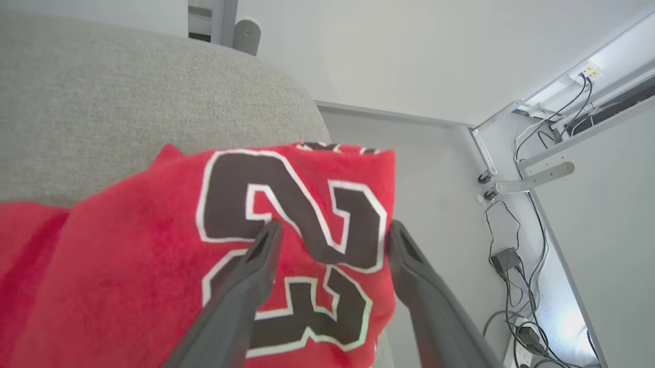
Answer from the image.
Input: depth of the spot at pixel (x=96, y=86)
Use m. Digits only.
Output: 0.206
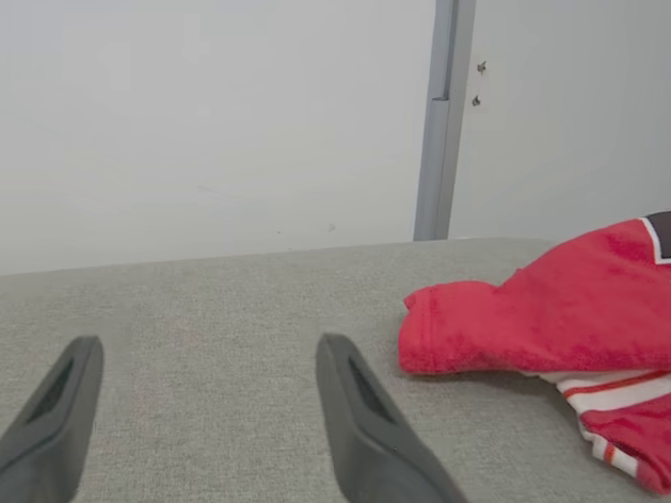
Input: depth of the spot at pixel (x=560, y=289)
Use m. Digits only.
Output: 0.326
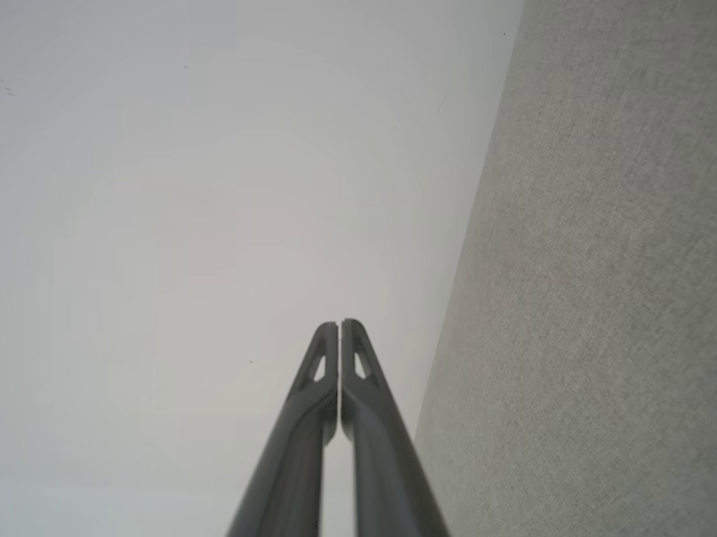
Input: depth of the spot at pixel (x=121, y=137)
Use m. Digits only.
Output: 0.468
